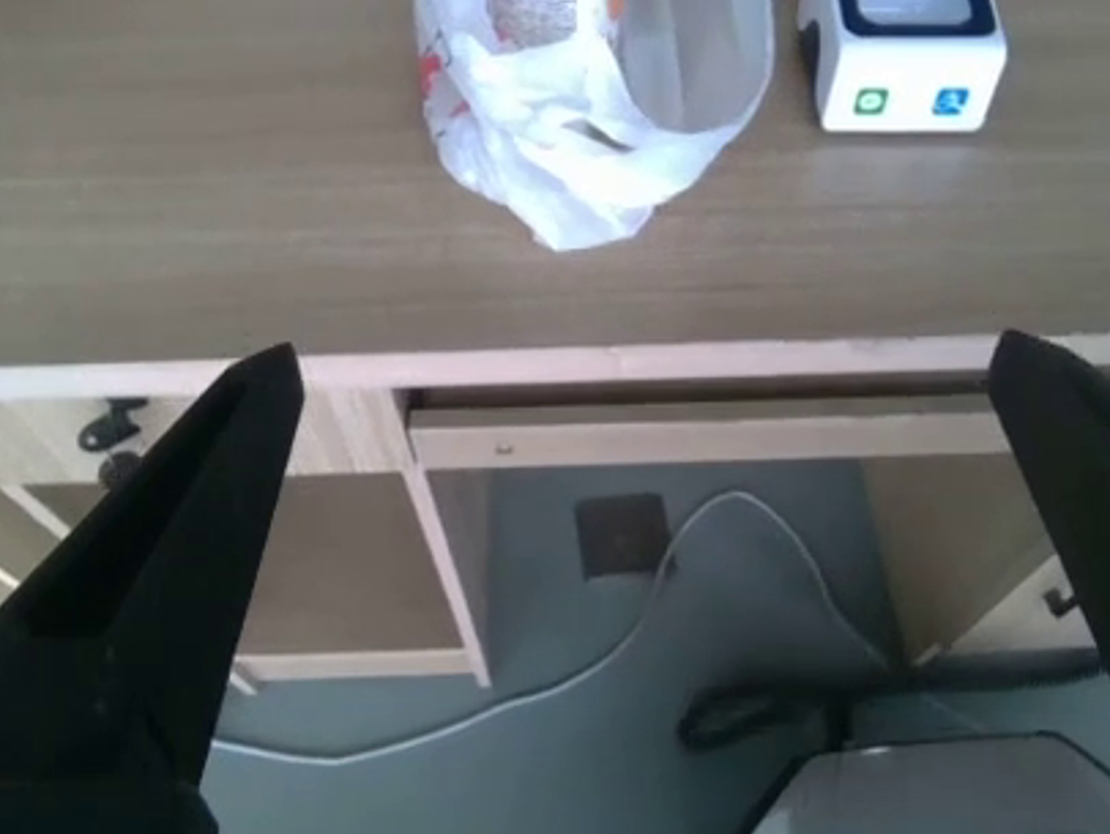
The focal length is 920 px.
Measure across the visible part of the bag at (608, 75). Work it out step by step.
Actual span ~ 19.1 cm
Opposite edges: (422, 75), (769, 75)
Span in the image = 769 - 422 = 347 px
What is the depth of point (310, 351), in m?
0.439
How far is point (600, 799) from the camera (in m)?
0.982
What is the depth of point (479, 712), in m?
1.035
